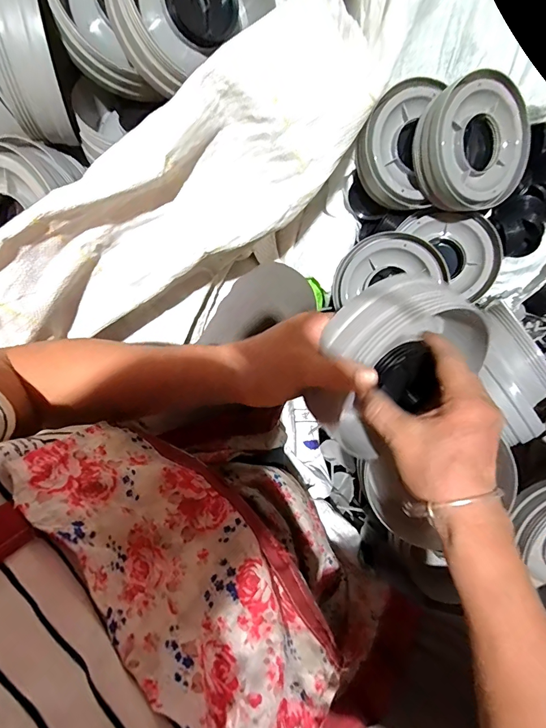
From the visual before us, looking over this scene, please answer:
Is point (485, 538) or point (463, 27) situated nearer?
point (485, 538)

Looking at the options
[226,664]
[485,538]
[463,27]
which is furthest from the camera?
[463,27]

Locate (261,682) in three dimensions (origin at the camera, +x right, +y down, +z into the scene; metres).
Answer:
(-0.006, 0.172, 0.205)

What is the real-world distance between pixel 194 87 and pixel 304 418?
427 mm

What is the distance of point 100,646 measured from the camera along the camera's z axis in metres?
0.170

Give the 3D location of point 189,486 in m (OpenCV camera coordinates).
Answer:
(-0.060, 0.089, 0.274)

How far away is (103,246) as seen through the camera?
0.378 m

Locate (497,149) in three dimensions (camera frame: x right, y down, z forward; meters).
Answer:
(0.299, -0.286, 0.506)

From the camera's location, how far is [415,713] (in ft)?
1.182

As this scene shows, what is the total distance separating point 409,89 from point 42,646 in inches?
25.73

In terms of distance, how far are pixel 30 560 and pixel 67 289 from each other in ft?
0.921

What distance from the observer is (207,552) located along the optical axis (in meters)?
0.254

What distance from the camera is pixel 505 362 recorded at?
1.661 ft

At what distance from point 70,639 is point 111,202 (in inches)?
12.45

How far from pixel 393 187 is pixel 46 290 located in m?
0.462

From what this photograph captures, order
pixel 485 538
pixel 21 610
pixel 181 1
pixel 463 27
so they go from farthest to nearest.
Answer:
pixel 463 27 → pixel 181 1 → pixel 485 538 → pixel 21 610

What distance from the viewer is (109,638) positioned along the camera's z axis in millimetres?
177

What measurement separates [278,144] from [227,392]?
245 mm

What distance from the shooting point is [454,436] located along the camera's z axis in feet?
0.825

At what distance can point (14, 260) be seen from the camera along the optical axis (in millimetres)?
318

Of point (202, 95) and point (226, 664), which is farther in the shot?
point (202, 95)

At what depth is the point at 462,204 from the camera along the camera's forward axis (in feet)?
1.718

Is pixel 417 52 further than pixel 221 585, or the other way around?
pixel 417 52
